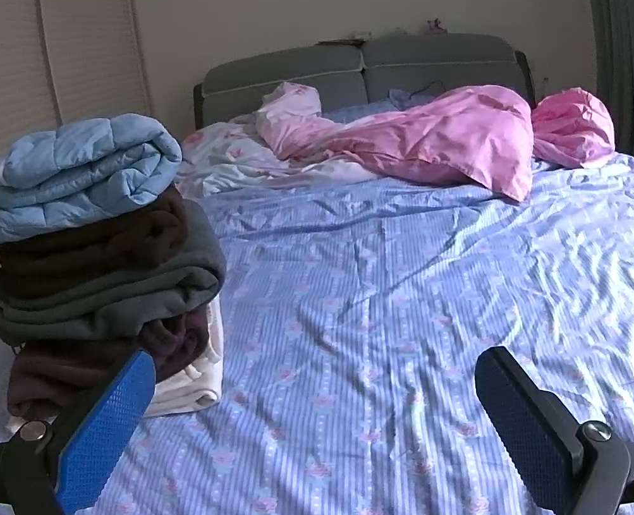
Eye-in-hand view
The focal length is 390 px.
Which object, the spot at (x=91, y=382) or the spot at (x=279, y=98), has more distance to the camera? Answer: the spot at (x=279, y=98)
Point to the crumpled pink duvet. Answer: (x=446, y=138)
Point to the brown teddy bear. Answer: not in frame
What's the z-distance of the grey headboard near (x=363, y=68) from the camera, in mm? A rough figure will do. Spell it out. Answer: one thousand eight hundred seventy-four millimetres
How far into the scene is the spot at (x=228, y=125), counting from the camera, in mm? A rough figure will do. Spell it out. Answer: one thousand three hundred forty-six millimetres
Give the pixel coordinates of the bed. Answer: (x=382, y=315)
